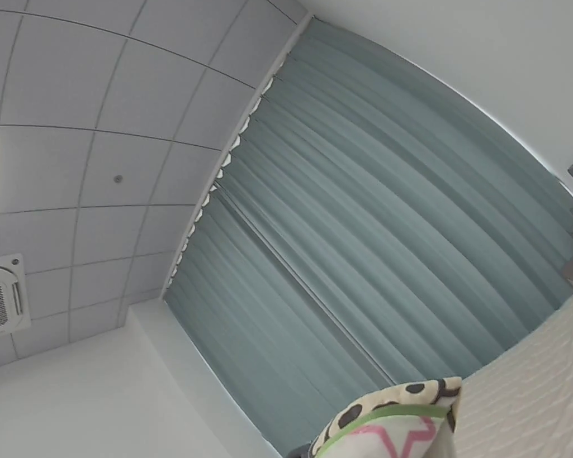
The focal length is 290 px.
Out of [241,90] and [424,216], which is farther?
[241,90]

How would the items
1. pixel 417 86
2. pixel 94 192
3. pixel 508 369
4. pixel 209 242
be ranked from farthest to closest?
pixel 209 242, pixel 94 192, pixel 417 86, pixel 508 369

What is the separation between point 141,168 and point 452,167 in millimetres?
2193

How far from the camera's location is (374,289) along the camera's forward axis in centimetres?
190.8

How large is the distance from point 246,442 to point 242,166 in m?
2.70

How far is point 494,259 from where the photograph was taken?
4.816ft

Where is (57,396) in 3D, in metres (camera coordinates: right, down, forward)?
(-2.389, 1.535, 2.163)

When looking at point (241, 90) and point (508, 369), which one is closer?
point (508, 369)

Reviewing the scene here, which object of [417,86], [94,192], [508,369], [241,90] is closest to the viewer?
[508,369]

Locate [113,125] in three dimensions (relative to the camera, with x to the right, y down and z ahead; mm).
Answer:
(-1146, -726, 1793)

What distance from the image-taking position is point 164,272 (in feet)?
10.61

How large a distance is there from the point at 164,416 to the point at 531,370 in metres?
3.27

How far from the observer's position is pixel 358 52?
1925 millimetres

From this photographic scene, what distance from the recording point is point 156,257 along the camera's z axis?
297.0 cm

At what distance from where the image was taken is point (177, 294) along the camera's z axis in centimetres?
329.7

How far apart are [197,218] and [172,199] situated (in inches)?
16.83

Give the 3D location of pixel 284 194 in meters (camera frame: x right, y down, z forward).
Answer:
(-0.019, -0.278, 2.334)

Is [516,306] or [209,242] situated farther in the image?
[209,242]

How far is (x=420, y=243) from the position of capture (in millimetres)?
1732

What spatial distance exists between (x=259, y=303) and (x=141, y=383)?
176.0 centimetres

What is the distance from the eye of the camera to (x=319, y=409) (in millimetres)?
2179

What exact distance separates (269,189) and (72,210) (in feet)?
5.04

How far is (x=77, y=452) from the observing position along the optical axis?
1.83 meters
